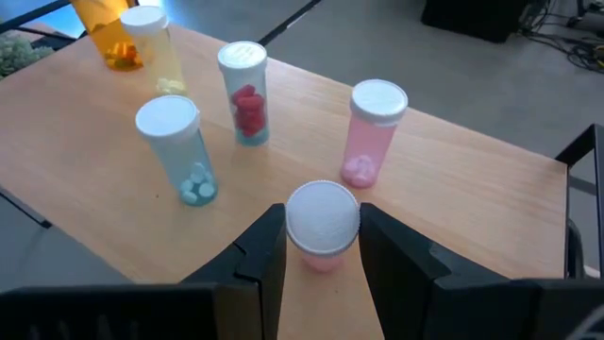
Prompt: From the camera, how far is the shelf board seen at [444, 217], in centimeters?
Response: 17.7

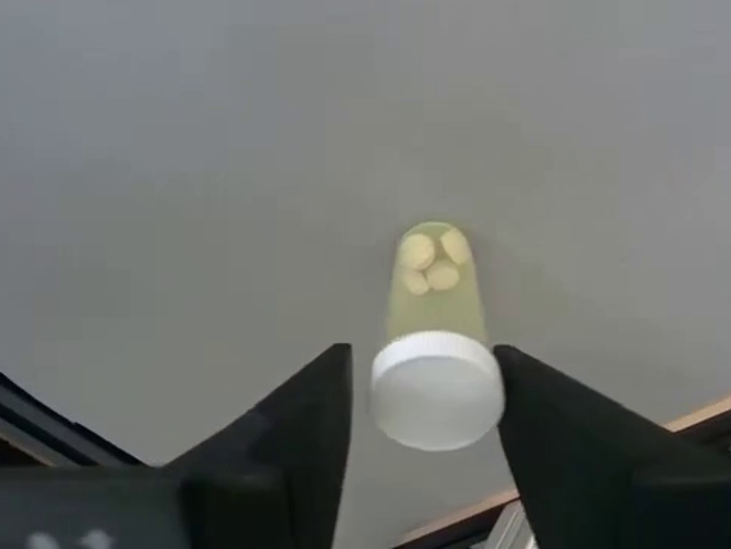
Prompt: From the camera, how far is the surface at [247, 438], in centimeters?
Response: 6.5

